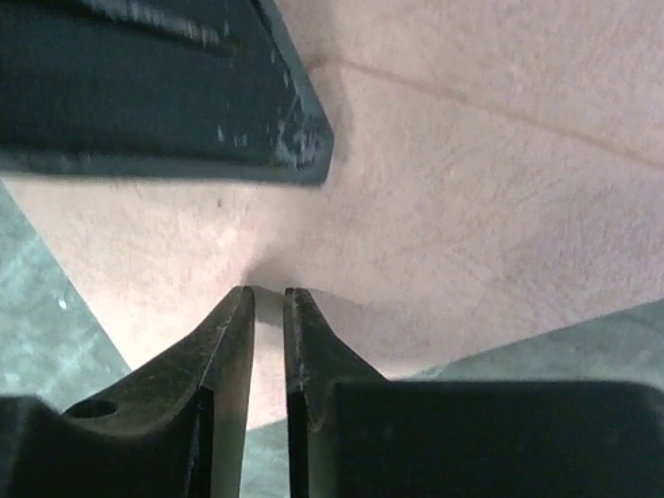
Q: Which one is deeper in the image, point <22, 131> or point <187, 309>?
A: Probably point <187, 309>.
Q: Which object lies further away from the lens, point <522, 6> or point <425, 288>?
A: point <425, 288>
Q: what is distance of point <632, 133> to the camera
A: I'd say 5.2 inches.
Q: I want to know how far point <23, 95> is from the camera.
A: I'd say 2.9 inches.
